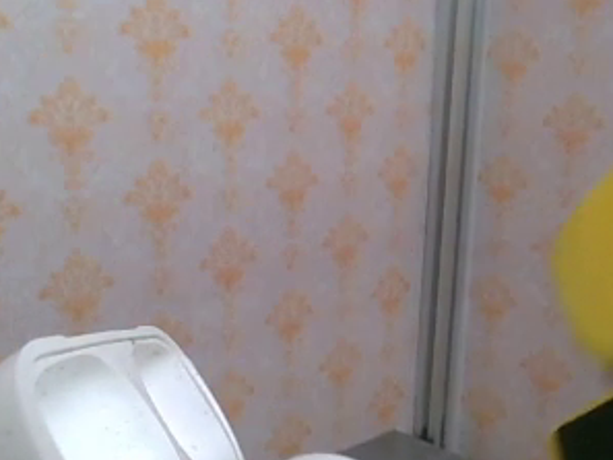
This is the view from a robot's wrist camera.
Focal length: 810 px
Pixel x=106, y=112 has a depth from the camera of 23.5 in.
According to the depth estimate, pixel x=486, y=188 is 33.2 in from the camera.
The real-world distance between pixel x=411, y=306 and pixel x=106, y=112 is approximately 16.5 in.
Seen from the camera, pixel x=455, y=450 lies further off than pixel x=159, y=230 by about 10.2 in.
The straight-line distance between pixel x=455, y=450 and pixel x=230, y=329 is 13.6 in.
